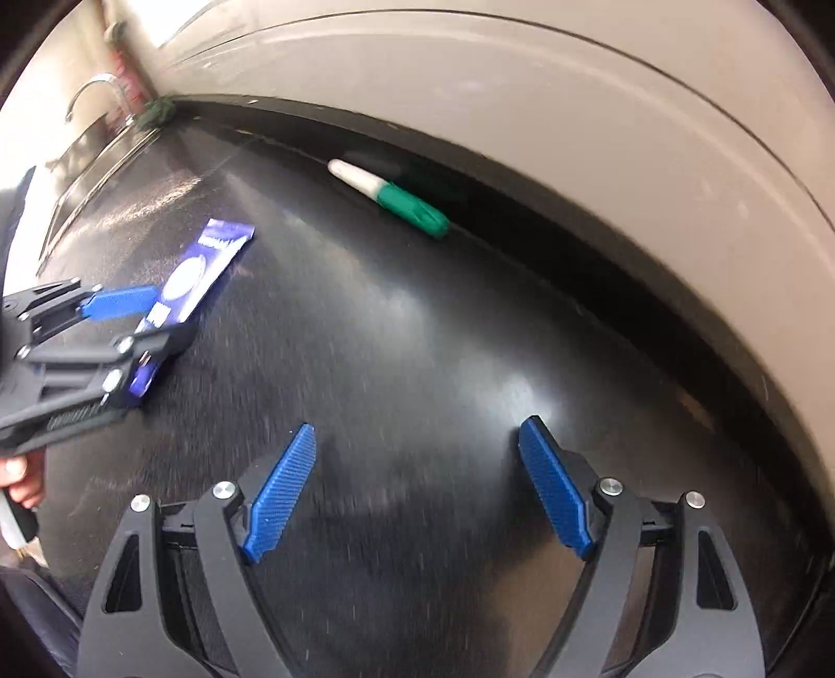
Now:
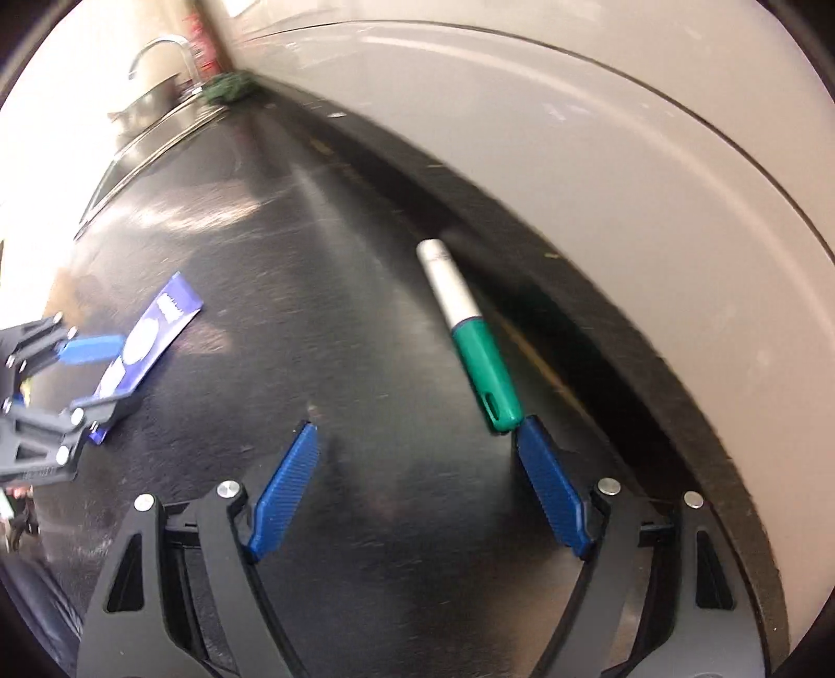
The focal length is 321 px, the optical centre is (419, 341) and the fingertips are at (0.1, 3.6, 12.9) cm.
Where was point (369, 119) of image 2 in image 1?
[279, 97]
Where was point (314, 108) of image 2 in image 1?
[233, 103]
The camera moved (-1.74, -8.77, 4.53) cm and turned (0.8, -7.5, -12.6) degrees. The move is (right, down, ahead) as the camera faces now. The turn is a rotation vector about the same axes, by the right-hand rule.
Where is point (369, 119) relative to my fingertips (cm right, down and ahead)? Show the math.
In image 1: (279, 97)
Lens distortion: too large to triangulate
Estimated depth ≈ 17.3 cm
Right of the camera ≈ -3.3 cm
Down from the camera ≈ -14.8 cm
From the fingertips = (right, down, depth) - fingertips = (-3.3, -14.8, 17.3) - (0.1, 3.6, 12.9) = (-3.4, -18.4, 4.4) cm
Between the fingers? no
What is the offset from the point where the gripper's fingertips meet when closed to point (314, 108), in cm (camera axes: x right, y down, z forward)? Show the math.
In image 1: (233, 103)
Lens distortion: too large to triangulate
Estimated depth ≈ 20.6 cm
Right of the camera ≈ -8.8 cm
Down from the camera ≈ -19.6 cm
From the fingertips = (right, down, depth) - fingertips = (-8.8, -19.6, 20.6) - (0.1, 3.6, 12.9) = (-8.9, -23.2, 7.7) cm
Between the fingers? no
